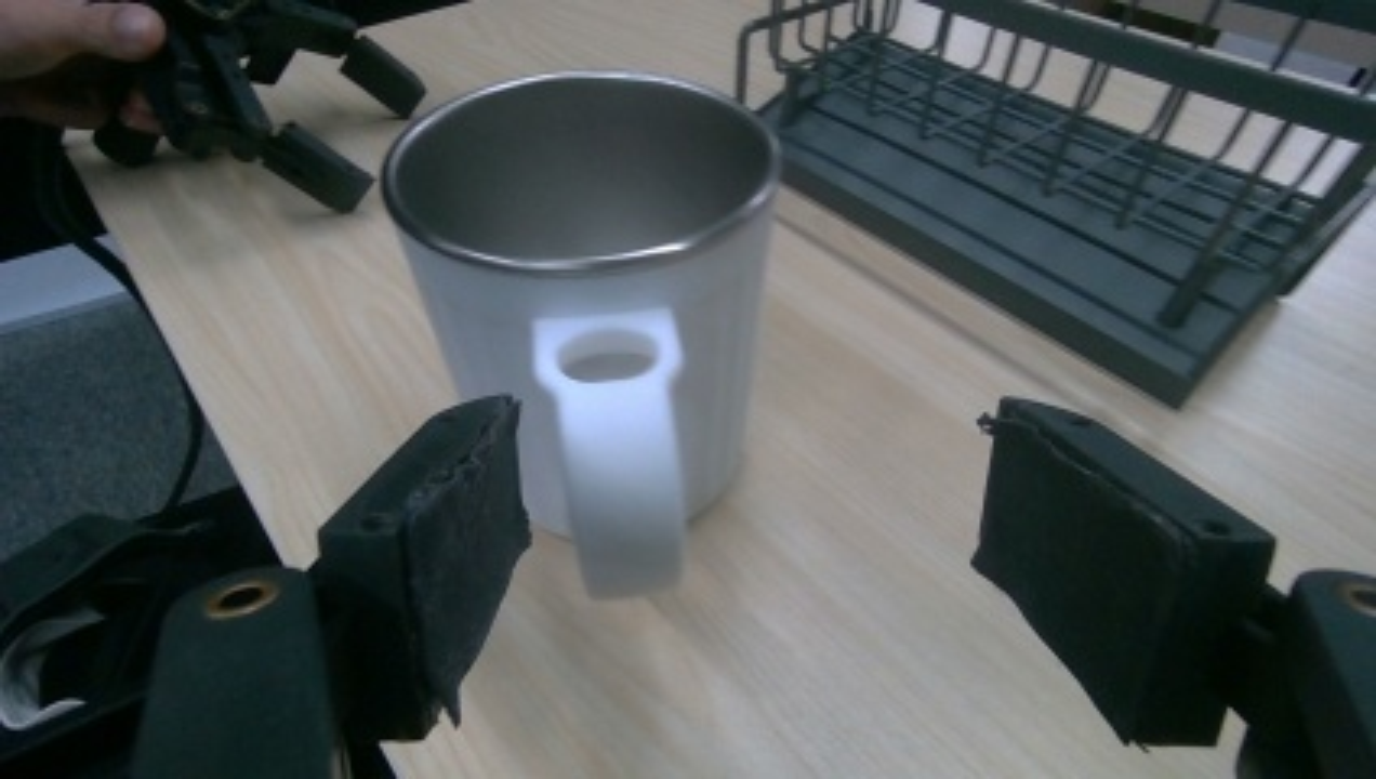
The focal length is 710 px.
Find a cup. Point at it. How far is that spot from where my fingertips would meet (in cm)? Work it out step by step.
Where the fingertips would meet: at (742, 443), depth ≈ 11.2 cm
Cup: at (579, 186), depth ≈ 19.2 cm
Forward = object depth − fingertip depth = 19.2 − 11.2 = 8.0 cm
Right of the fingertips ≈ -3.8 cm
Down from the fingertips ≈ -6.4 cm
Distance = √(forward² + right² + down²) = √(8.0² + (-3.8)² + (-6.4)²) = 10.9 cm
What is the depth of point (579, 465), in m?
0.122
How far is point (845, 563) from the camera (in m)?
0.200
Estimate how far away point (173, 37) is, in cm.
27.8
